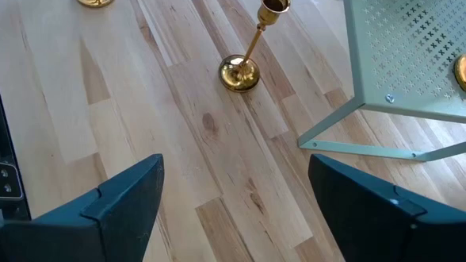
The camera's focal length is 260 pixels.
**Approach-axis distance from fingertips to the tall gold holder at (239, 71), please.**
Around 30cm

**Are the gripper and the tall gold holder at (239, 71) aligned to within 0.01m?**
No

